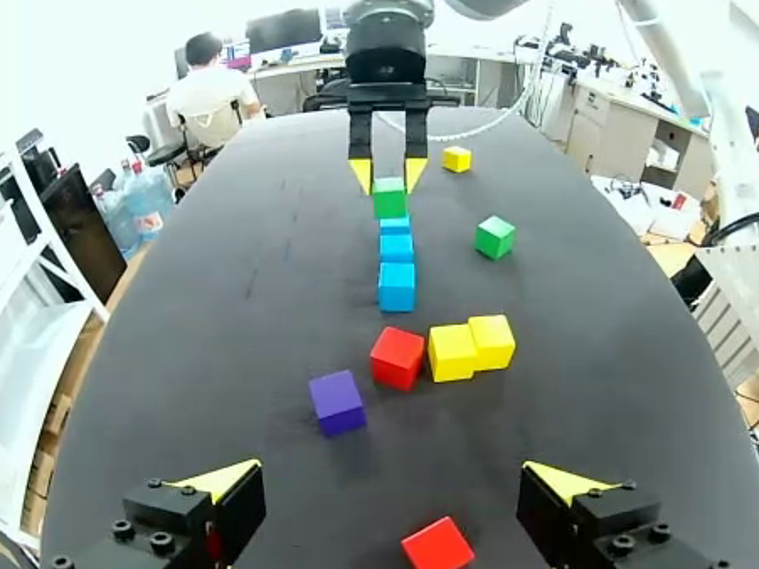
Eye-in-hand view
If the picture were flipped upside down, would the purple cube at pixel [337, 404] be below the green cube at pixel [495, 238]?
No
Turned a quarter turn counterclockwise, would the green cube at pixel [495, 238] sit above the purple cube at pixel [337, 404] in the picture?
Yes
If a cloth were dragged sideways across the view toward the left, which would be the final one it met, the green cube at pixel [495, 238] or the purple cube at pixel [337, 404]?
The purple cube
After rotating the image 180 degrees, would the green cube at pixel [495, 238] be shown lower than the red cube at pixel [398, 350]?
Yes
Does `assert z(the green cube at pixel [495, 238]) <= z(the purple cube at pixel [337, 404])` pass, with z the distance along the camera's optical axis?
No
